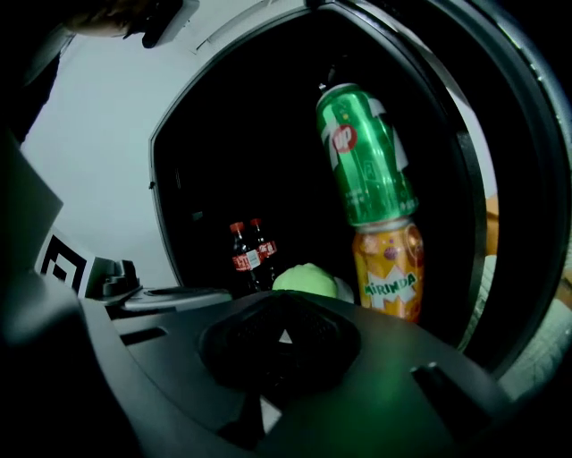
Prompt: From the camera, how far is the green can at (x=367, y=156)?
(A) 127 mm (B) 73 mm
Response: B

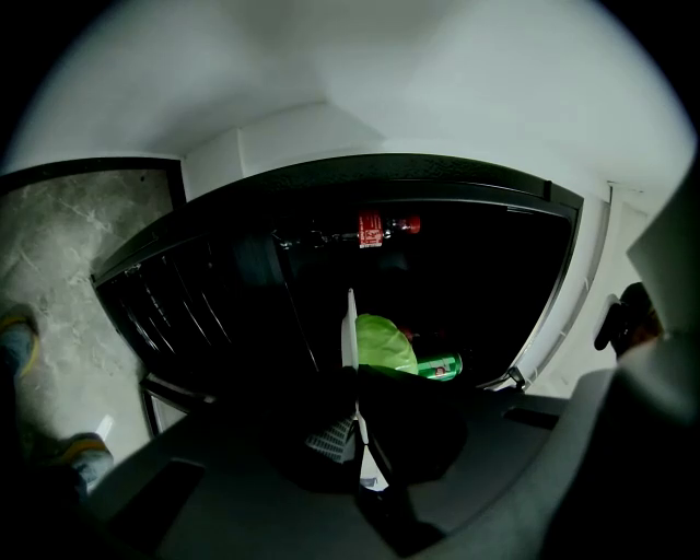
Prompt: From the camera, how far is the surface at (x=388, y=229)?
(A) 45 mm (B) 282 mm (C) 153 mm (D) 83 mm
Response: C

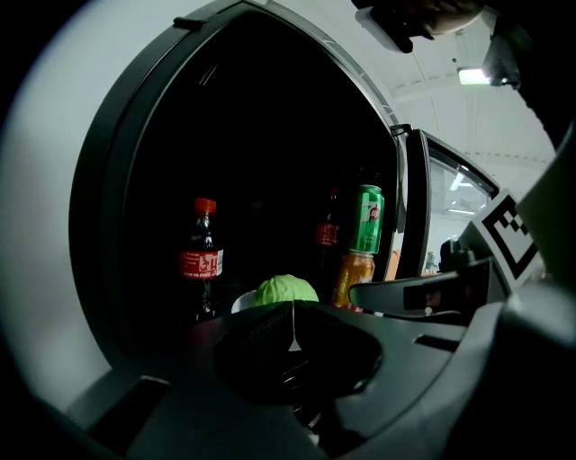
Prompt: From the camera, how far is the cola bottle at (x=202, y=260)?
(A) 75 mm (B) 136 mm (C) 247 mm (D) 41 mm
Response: B

